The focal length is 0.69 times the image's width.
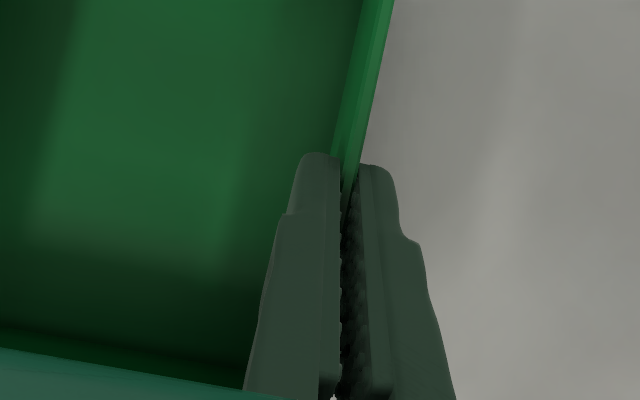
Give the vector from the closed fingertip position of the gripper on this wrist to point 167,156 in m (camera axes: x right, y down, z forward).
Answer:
(-0.059, -0.003, 0.011)

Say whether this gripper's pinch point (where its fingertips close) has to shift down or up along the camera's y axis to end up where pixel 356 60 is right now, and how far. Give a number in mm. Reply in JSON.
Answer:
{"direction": "up", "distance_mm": 32}

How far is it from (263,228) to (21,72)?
0.098 metres

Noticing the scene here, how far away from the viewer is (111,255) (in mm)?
154

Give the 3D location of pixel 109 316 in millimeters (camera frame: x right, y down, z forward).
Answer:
(-72, 40, 154)

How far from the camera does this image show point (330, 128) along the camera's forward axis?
16.3 cm

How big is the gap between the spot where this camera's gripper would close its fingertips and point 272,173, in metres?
0.028

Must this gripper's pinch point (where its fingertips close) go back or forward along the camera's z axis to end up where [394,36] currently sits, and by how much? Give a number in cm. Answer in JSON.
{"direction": "forward", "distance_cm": 4.8}

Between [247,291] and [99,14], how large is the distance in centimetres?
10.9

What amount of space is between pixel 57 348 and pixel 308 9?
142 millimetres

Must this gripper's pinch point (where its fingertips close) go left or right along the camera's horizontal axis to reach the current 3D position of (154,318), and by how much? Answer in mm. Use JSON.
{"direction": "left", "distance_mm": 63}

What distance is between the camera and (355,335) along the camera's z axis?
3.26 inches

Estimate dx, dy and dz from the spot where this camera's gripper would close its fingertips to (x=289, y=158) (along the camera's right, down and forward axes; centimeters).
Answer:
(-1.7, -0.2, 1.5)

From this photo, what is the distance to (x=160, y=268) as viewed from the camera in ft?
0.511

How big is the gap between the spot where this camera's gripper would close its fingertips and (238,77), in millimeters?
49

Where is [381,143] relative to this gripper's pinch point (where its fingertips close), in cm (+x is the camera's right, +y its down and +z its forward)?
(2.0, -1.2, 4.6)

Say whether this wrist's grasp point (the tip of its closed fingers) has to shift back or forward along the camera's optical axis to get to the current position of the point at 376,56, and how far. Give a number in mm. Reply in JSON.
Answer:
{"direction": "back", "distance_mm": 28}

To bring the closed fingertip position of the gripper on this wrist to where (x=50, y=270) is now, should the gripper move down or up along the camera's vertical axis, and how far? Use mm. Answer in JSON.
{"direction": "down", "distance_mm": 36}

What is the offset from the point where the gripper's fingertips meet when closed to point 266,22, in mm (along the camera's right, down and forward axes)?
(-25, -51, 15)

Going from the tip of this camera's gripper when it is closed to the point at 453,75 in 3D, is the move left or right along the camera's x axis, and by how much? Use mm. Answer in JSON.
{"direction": "right", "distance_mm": 52}
